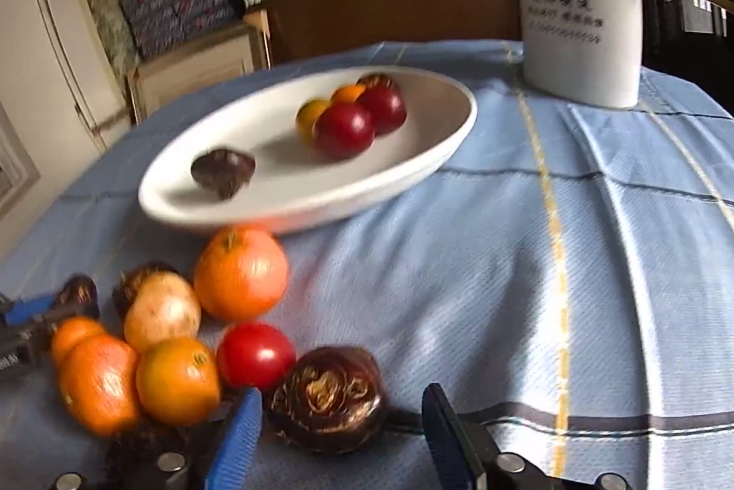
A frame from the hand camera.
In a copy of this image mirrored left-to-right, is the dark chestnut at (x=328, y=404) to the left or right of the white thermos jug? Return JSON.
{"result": "right"}
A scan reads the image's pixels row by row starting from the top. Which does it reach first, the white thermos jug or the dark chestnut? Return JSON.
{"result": "the white thermos jug"}
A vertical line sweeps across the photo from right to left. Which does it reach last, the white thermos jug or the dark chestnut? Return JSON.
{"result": "the dark chestnut"}
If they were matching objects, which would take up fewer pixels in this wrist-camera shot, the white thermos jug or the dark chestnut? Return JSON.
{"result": "the white thermos jug"}
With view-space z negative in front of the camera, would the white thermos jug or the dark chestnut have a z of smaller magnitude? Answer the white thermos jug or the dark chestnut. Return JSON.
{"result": "the dark chestnut"}
